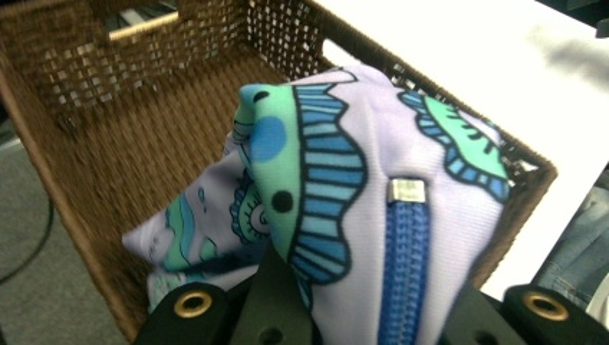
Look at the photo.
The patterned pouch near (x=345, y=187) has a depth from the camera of 6.2 centimetres.
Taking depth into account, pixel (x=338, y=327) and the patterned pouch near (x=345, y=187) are 2.7 centimetres apart.
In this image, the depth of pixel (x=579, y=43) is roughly 54.2 centimetres.
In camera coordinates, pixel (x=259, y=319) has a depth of 6.1 centimetres.
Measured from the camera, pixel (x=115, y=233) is 25.6 centimetres away.
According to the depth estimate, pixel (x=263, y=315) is 6.2 centimetres from the camera.
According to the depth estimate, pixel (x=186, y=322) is 6.1 centimetres from the camera.
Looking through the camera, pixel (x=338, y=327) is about 6.0 centimetres away.
